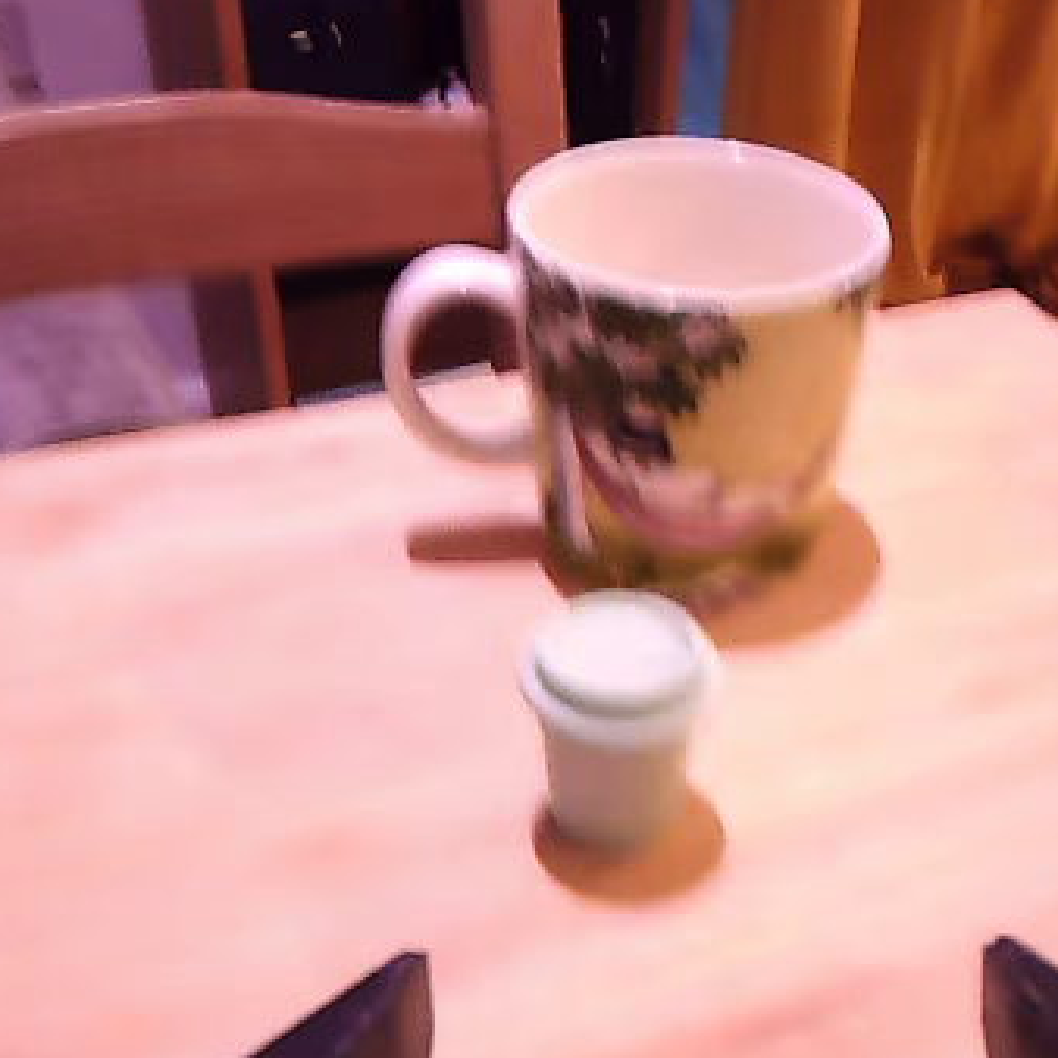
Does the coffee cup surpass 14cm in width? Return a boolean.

False

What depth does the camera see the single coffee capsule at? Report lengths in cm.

Approx. 24.5cm

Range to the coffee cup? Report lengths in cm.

Approx. 28.4cm

